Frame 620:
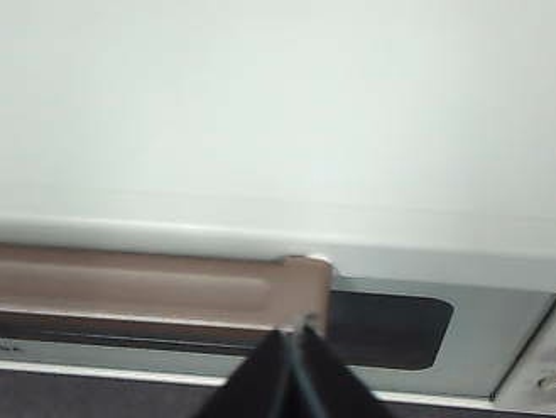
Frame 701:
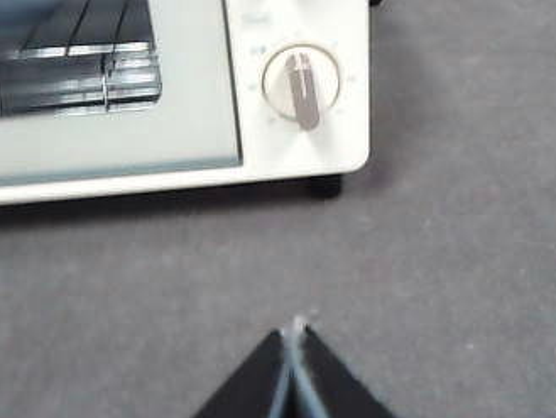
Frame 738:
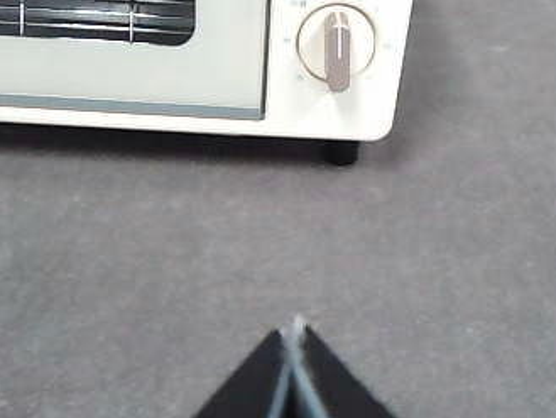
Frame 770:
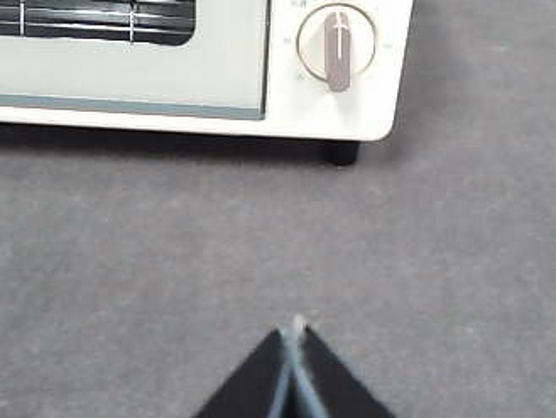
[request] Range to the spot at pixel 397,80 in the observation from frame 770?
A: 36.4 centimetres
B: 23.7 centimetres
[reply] A
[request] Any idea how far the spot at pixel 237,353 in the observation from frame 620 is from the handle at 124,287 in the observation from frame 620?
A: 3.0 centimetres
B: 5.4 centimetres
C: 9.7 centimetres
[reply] C
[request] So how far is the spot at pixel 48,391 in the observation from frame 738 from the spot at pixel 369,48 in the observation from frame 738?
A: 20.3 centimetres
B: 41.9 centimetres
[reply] A
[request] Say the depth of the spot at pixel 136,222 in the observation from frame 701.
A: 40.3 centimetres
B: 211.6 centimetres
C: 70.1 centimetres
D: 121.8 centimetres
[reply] A
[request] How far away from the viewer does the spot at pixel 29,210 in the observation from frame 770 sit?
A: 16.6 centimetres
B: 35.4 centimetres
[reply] B
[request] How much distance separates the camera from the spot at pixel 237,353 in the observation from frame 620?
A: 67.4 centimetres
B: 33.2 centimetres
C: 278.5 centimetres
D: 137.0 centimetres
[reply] B
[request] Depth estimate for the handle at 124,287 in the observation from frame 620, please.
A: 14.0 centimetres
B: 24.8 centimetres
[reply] B
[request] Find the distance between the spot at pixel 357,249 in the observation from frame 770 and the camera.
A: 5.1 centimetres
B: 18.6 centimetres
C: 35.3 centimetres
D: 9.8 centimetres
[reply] C
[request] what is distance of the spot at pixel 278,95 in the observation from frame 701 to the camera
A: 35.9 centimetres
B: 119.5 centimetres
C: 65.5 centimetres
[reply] A
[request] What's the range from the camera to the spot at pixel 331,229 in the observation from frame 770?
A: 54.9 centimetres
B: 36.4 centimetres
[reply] B
